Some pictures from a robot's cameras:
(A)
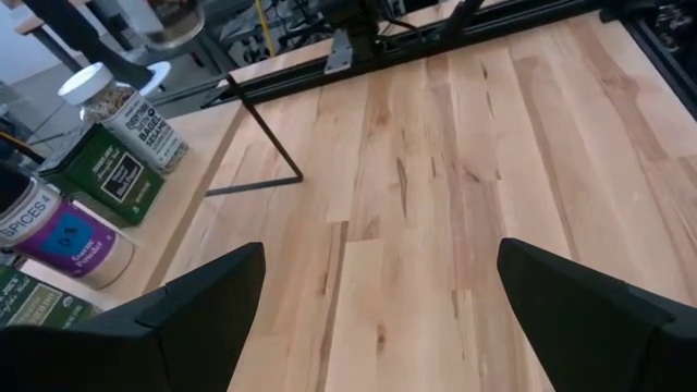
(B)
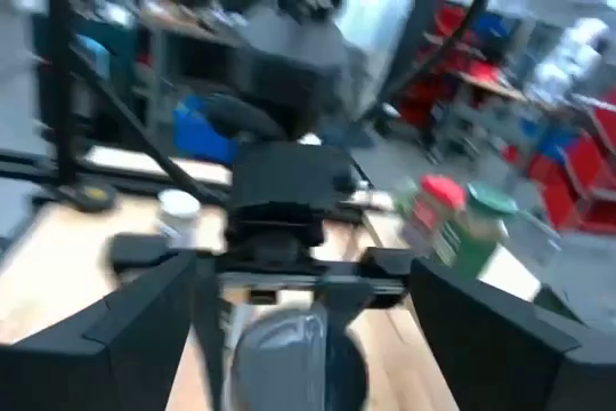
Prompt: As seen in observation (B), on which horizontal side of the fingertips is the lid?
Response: right

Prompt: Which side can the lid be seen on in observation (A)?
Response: left

